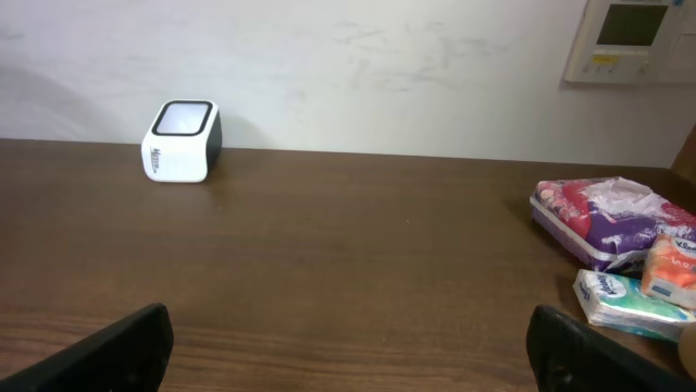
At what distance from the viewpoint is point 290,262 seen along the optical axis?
36.9 cm

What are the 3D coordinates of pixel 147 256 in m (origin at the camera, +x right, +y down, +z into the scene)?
(-0.208, 0.065, 0.370)

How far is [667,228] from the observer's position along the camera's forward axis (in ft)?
1.116

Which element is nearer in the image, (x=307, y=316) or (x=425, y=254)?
(x=307, y=316)

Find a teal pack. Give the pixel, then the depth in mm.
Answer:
[623, 302], 285 mm

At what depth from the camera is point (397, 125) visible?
0.602 metres

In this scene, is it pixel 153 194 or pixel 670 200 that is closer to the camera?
pixel 153 194

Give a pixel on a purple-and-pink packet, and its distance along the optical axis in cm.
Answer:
[609, 218], 35.2 cm

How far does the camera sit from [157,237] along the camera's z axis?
396mm

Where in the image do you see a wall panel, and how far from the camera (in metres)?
[630,39], 0.510 metres

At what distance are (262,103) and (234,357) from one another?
1.399ft

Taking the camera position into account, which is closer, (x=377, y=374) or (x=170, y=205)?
(x=377, y=374)

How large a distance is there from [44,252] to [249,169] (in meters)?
0.272

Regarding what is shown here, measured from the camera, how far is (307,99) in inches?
23.03

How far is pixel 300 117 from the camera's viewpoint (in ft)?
1.968

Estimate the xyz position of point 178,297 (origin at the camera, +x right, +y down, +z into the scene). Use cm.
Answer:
(-15.2, 9.4, 32.2)

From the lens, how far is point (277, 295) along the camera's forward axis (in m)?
0.329

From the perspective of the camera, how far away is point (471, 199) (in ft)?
1.637

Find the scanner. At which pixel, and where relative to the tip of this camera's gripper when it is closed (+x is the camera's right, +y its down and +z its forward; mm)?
[183,141], offset (-224, -110, 393)

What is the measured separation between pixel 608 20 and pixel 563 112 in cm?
13.9

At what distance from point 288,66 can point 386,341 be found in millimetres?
440
